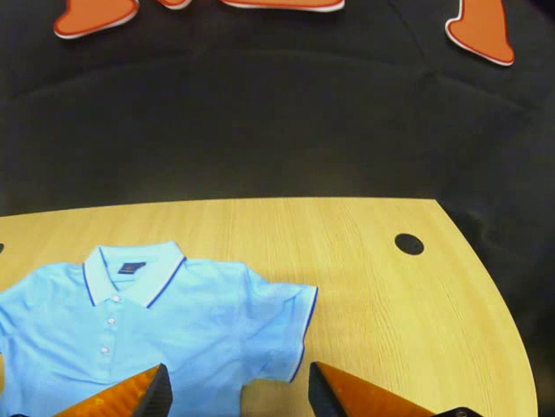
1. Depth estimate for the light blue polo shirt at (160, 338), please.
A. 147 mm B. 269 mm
B.
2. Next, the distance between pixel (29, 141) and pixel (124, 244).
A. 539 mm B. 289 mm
B.
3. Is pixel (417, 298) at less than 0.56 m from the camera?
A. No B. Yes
B.
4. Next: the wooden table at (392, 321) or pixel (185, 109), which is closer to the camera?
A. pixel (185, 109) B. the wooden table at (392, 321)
B.
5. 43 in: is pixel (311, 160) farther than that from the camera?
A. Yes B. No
B.
